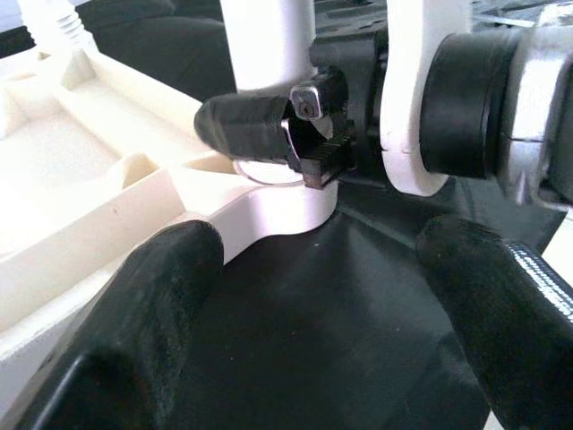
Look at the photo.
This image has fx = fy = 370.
Relative to the camera, the spot at (x=167, y=245) sits at a depth of 0.079 metres.
Looking through the camera, the spot at (x=319, y=154) is about 0.119 metres away.
The distance between the lens and the spot at (x=352, y=215) is 0.197 metres.
The camera depth at the spot at (x=265, y=381) is 0.140 metres.
In camera coordinates, the spot at (x=242, y=339) has a depth of 0.154 metres.
The camera sees the spot at (x=262, y=367) at a depth of 0.144 metres.
